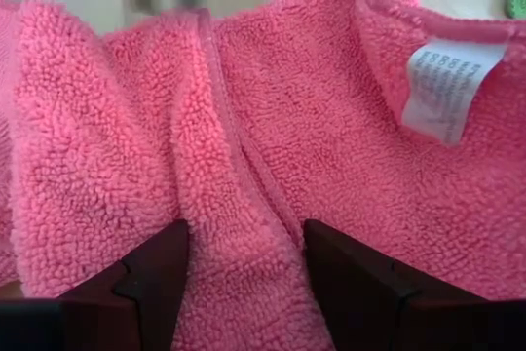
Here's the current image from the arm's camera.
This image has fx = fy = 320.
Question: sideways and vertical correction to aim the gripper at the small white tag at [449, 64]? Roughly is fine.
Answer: 59 mm right, then 54 mm up

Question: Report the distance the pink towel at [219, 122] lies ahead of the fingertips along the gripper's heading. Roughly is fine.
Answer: approx. 11 mm

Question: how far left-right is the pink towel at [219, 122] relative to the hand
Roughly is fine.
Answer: 11 mm left

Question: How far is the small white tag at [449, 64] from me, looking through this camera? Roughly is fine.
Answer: approx. 95 mm

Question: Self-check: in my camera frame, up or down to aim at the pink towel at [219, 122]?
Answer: up

